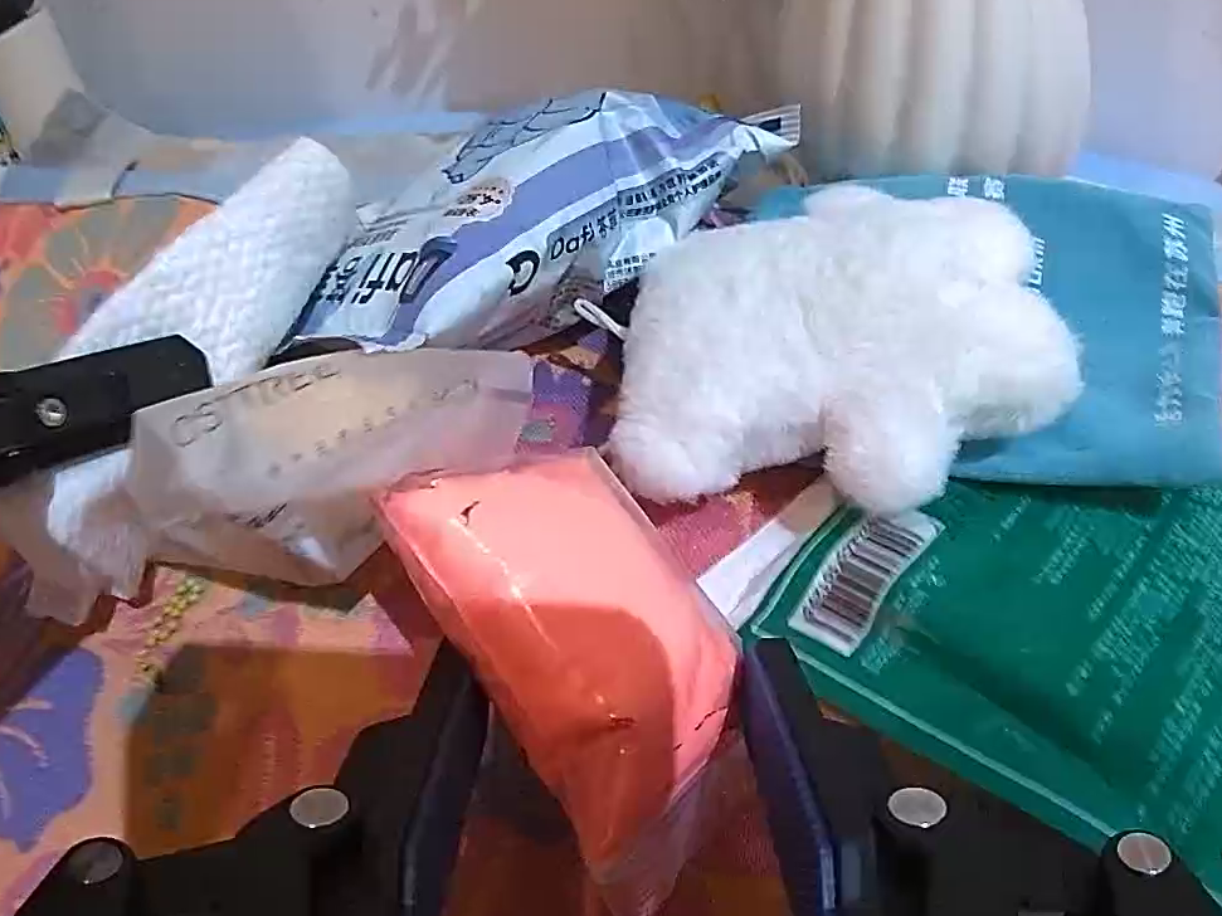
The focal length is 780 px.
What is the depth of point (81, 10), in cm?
30.2
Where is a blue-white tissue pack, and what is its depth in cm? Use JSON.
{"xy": [549, 224], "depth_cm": 15.0}
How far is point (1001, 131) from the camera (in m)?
0.16
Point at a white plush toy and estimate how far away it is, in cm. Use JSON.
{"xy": [832, 344], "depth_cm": 13.6}
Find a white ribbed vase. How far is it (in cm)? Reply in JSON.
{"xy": [939, 35], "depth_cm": 15.1}
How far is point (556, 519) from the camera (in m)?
0.12
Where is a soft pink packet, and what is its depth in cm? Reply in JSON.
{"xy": [574, 614], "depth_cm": 10.9}
